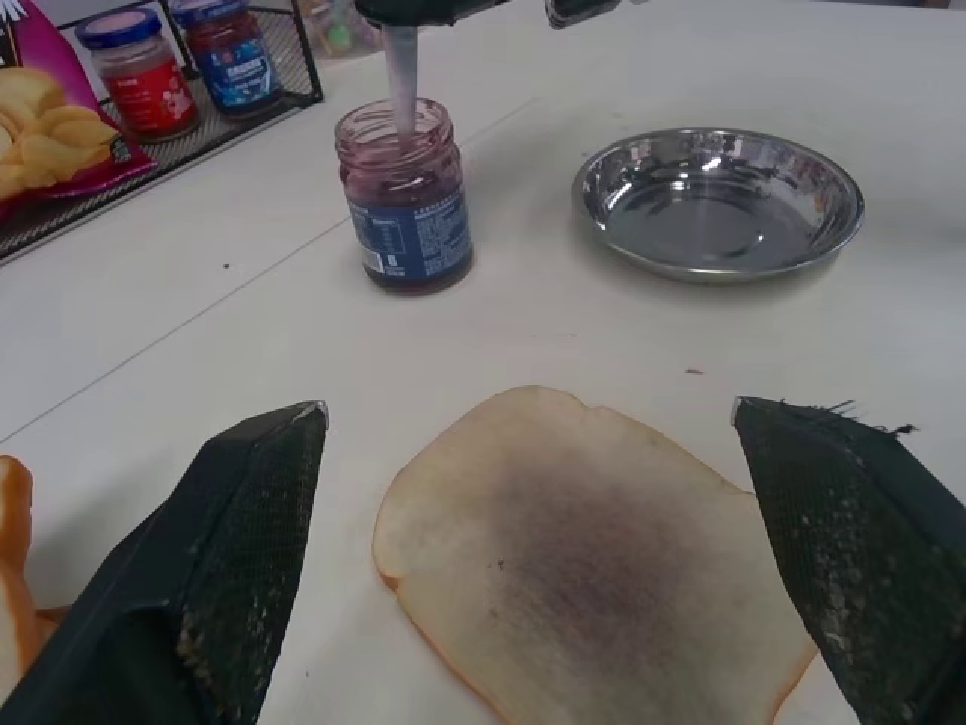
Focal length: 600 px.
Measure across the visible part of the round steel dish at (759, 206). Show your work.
Actual size ≈ 13.6 cm
Endpoints: (577, 206), (864, 206)
Size in pixels = 864 − 577 = 287 px
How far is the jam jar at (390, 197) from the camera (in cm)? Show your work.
Actual size ≈ 5.3 cm
Endpoints: (348, 204), (462, 187)
Size in pixels = √((462 − 348)² + (204 − 187)²) = 115 px
Distance = focal length × actual size / size in pixels = 600 × 5.3 / 115 = 27.7 cm
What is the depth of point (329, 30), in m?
0.563
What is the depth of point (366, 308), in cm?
30.2
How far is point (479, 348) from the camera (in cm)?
27.4
